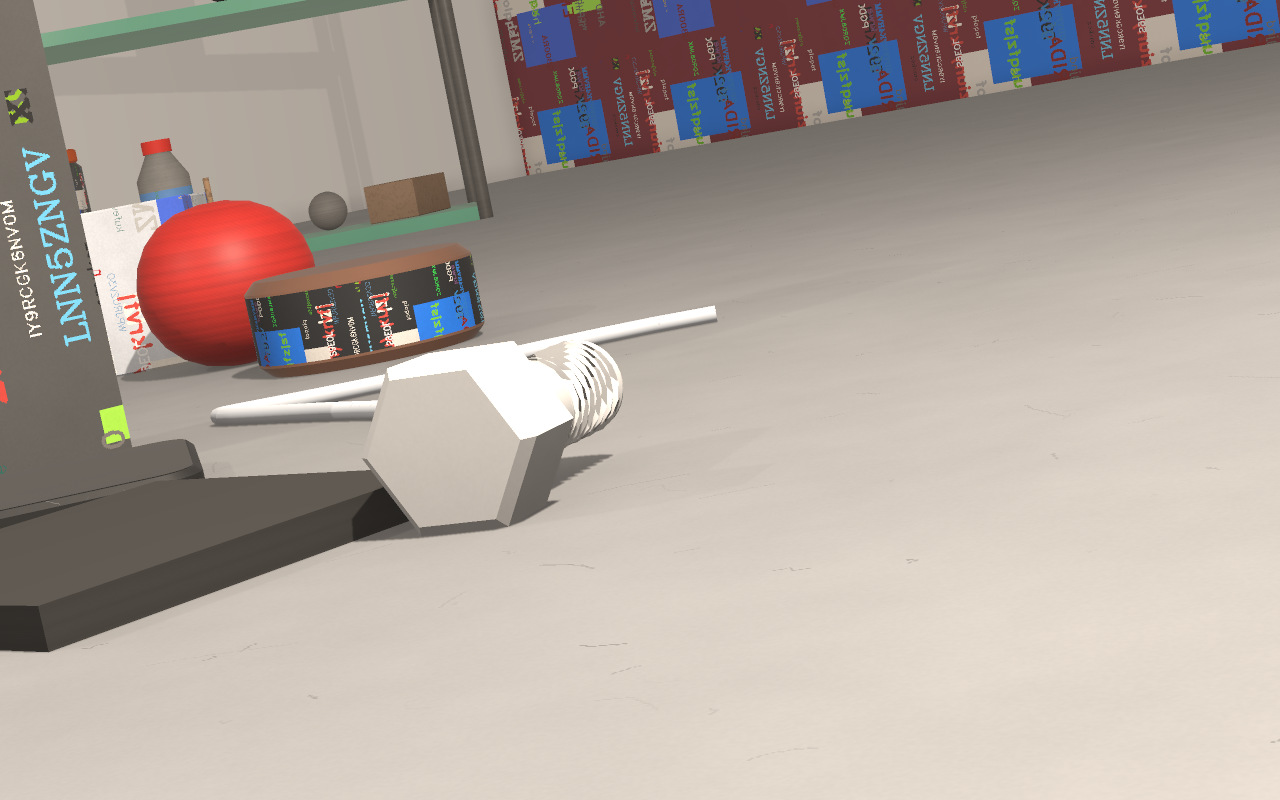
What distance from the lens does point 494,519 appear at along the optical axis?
0.373 meters

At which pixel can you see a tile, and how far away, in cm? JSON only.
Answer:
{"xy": [171, 548], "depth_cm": 37.1}

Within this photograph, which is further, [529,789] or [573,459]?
[573,459]

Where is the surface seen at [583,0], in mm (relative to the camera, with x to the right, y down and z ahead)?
(-121, -855, 4488)

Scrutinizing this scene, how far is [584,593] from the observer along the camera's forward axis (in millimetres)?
308

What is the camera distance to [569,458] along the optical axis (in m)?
0.440

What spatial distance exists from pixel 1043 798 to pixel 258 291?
0.597m

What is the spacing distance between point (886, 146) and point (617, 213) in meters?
0.474

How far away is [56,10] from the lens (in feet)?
12.262

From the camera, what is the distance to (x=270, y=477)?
1.441ft

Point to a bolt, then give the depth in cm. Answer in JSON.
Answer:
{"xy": [485, 429], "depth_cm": 37.0}

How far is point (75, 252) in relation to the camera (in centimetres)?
59.6

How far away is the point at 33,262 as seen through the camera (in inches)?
23.12

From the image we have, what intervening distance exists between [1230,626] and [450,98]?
219.8 centimetres

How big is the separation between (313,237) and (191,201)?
1.215 m

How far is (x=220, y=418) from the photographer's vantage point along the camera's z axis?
0.631 metres

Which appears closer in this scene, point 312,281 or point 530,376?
point 530,376

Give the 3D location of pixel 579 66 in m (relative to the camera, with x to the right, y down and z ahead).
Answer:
(-0.131, -0.721, 4.533)
